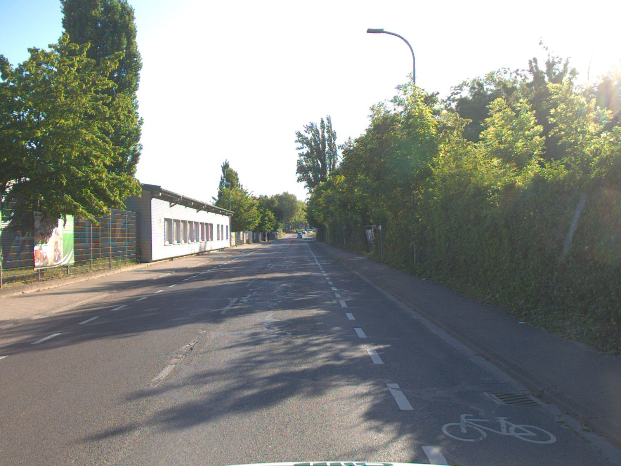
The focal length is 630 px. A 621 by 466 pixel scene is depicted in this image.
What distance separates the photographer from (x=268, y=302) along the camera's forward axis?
535 inches

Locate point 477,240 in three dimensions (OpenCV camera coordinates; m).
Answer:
(4.00, 0.17, 14.98)

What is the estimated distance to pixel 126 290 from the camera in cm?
1812

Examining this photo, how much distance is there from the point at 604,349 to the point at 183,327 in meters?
6.21

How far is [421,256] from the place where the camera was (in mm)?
22892

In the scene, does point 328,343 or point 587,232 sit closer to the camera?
point 328,343

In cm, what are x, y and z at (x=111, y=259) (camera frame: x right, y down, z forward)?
(-860, 109, 2706)

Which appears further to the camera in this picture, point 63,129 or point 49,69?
point 63,129

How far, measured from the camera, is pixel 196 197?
142 ft

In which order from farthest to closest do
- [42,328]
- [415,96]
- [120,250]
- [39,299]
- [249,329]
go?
[120,250]
[415,96]
[39,299]
[42,328]
[249,329]

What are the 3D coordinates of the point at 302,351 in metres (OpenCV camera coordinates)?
(-0.10, 1.45, 8.09)

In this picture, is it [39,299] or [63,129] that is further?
[63,129]

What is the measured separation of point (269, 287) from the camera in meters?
17.1

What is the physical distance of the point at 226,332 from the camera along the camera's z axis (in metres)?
9.51

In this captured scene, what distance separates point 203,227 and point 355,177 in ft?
61.6

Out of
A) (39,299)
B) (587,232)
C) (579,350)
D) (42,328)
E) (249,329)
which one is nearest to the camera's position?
(579,350)

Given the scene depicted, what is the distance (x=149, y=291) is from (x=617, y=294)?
484 inches

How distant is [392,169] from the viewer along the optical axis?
23.0 metres

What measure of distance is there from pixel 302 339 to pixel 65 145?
14944 mm

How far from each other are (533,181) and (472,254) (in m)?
4.77

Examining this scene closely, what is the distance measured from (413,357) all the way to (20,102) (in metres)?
15.7

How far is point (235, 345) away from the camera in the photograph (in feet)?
27.7

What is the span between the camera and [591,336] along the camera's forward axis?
8.77m
